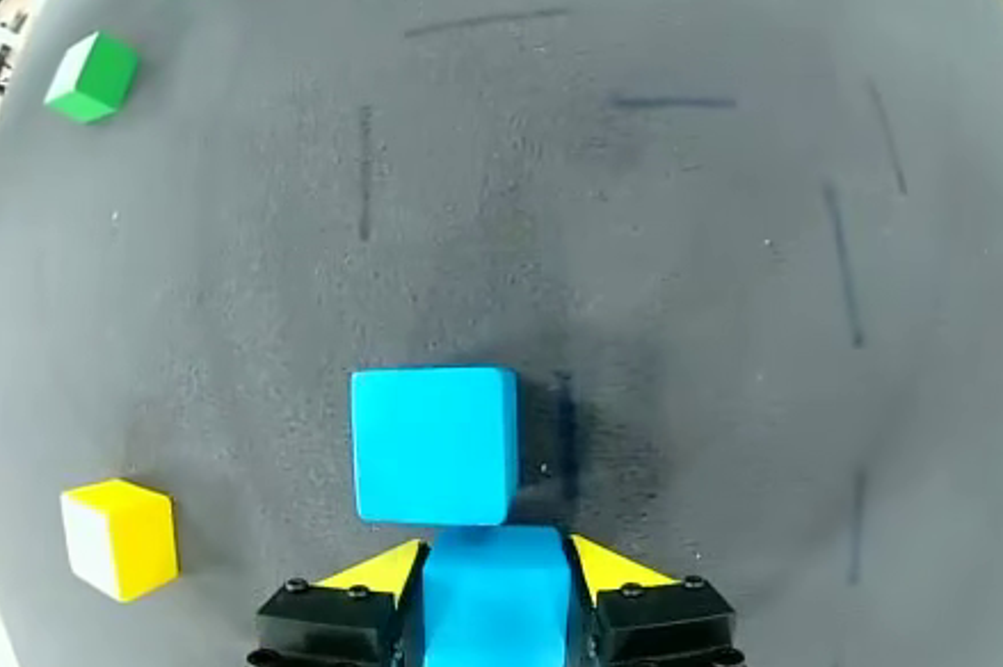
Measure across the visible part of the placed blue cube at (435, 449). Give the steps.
True size ≈ 3.0 cm
Edge pixels: (435, 368), (435, 526)
Apparent size = 526 - 368 = 158 px
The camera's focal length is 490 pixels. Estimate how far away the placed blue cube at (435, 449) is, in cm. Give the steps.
Depth = focal length * true size / apparent size = 490 * 3.0 / 158 = 9.3 cm
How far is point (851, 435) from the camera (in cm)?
10.6
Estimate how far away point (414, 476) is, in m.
0.09
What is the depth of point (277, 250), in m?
0.12
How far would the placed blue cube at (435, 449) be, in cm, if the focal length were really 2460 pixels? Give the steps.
Depth = focal length * true size / apparent size = 2460 * 3.0 / 158 = 46.7 cm
